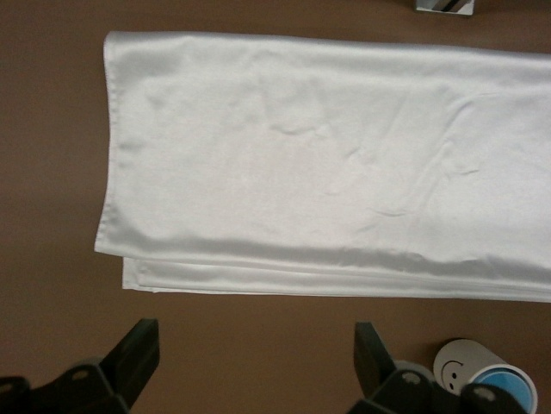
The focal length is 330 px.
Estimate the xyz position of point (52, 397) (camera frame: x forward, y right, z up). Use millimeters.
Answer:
(99, -68, -56)

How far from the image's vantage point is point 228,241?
1.549 ft

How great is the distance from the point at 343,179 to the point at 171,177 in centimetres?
24.4

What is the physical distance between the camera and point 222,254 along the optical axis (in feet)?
1.547

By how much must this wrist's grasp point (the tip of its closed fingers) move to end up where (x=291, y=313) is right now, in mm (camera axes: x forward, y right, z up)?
(321, 30, -87)

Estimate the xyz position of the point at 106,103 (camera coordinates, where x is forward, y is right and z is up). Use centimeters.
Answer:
(46.9, -24.4, 15.2)

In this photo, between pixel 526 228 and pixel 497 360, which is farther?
pixel 526 228

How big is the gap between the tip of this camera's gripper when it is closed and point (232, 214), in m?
0.319

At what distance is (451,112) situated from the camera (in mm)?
471

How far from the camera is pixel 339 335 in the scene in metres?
0.487

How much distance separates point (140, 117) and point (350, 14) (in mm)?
330

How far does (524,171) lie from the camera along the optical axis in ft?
1.562

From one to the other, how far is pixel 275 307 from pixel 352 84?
0.336 m

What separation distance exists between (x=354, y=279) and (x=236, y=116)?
284 millimetres

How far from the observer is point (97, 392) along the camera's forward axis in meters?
0.095

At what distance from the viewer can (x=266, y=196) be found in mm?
474

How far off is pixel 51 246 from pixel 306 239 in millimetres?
368

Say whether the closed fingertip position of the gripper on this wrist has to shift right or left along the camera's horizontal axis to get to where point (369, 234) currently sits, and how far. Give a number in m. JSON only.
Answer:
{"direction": "right", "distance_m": 0.141}

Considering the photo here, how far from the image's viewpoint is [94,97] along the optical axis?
46.8 centimetres

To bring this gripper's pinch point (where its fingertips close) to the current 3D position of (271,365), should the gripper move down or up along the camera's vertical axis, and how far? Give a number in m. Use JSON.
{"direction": "down", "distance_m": 0.165}

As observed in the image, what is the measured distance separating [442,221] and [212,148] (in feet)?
1.129

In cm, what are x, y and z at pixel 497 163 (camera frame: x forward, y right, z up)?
(47.5, 31.4, 6.8)

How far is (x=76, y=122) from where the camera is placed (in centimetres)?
47.0
